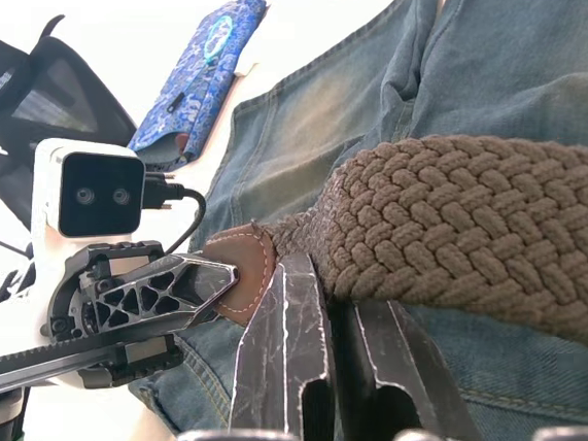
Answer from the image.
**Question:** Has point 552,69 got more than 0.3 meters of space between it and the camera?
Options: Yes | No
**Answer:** No

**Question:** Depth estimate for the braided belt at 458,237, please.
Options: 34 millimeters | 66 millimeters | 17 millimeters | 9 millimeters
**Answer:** 66 millimeters

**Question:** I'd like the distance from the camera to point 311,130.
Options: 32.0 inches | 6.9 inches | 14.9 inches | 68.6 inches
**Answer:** 14.9 inches

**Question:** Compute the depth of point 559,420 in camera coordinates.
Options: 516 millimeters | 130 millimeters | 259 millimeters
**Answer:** 130 millimeters

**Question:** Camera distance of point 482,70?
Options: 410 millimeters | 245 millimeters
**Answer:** 245 millimeters

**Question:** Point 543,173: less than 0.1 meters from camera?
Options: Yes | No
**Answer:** Yes

